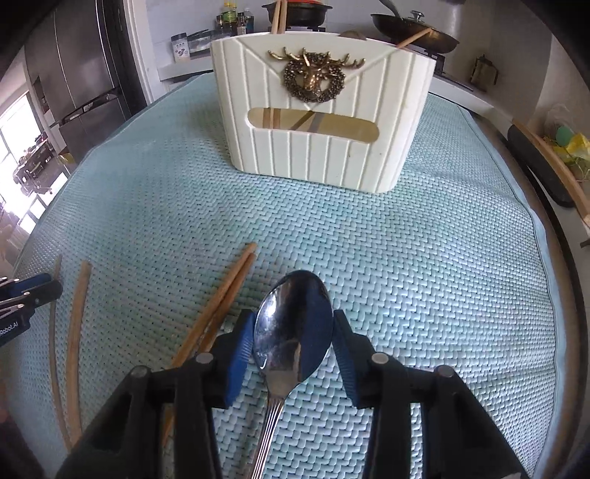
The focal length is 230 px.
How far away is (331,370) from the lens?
11.5 cm

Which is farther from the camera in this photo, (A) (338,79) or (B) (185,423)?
(A) (338,79)

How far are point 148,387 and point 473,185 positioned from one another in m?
0.325

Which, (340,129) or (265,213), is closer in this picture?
(340,129)

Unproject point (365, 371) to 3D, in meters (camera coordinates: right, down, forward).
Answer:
(0.026, 0.040, 0.068)

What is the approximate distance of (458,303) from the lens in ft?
0.431

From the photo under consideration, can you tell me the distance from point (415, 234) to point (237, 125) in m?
0.166

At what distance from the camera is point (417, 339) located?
12.1 centimetres

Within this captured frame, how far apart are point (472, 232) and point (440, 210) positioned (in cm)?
4.2

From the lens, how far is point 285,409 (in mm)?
103

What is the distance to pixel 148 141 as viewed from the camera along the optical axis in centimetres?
25.9

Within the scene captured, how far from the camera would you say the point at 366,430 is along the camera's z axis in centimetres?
9.5

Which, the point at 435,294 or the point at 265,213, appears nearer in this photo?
the point at 435,294

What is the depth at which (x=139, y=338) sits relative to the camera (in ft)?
0.397

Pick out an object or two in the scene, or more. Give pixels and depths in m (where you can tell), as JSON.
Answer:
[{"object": "metal spoon", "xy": [292, 324], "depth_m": 0.103}, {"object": "cream utensil holder", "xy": [320, 110], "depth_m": 0.130}, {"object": "cutting board", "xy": [549, 165]}]

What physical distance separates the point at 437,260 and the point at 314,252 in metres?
0.098

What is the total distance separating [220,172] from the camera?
20.6cm

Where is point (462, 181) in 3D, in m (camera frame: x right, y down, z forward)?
(0.198, -0.085, 0.197)
